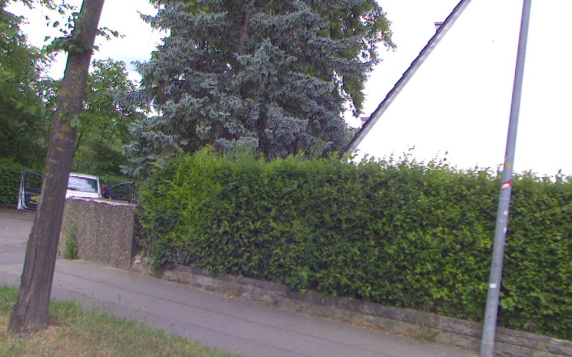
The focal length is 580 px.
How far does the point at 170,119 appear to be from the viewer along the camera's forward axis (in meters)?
16.7

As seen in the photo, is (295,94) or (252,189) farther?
(295,94)

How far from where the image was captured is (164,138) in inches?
646

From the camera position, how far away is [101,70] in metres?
27.6

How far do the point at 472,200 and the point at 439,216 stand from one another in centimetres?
43

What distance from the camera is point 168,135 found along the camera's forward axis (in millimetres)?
17178

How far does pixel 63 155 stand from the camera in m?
5.74

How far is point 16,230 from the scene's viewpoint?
609 inches

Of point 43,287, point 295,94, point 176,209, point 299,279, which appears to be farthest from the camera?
point 295,94

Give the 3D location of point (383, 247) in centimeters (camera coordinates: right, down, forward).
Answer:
(127, 87, 751)

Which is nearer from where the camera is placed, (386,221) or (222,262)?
(386,221)

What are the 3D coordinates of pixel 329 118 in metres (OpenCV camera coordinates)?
(1.37, -1.80, 18.53)

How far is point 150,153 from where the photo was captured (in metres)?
19.5

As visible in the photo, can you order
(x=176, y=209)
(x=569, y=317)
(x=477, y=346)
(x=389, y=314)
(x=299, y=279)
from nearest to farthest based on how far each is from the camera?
(x=569, y=317), (x=477, y=346), (x=389, y=314), (x=299, y=279), (x=176, y=209)

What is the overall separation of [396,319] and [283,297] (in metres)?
1.76

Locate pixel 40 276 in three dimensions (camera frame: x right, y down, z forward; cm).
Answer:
(-235, 91, 560)

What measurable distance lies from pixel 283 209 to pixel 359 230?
133 centimetres

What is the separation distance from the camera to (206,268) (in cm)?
913

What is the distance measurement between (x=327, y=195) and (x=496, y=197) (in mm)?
2239

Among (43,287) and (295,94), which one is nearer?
(43,287)

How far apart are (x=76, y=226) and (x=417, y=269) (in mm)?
6659

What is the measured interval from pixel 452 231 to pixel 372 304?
1.39m

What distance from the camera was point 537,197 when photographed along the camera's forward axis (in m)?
6.70
